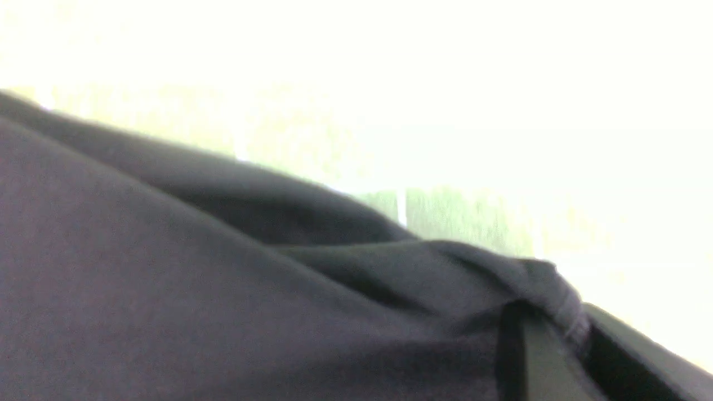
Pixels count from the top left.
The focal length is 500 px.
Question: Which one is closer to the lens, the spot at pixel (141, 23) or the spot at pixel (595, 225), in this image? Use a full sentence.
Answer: Measured from the camera, the closer of the spot at pixel (141, 23) and the spot at pixel (595, 225) is the spot at pixel (141, 23).

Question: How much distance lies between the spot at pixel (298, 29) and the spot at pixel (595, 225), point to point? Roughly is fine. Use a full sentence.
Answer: The estimated distance from the spot at pixel (595, 225) to the spot at pixel (298, 29) is 12 centimeters.

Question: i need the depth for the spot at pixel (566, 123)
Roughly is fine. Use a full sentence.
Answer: The camera sees the spot at pixel (566, 123) at a depth of 17 centimeters.

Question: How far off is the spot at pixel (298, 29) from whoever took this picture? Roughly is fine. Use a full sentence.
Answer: The camera's distance to the spot at pixel (298, 29) comes out to 15 centimeters.

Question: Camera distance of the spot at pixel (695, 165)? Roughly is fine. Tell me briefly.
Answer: The depth of the spot at pixel (695, 165) is 19 centimeters.

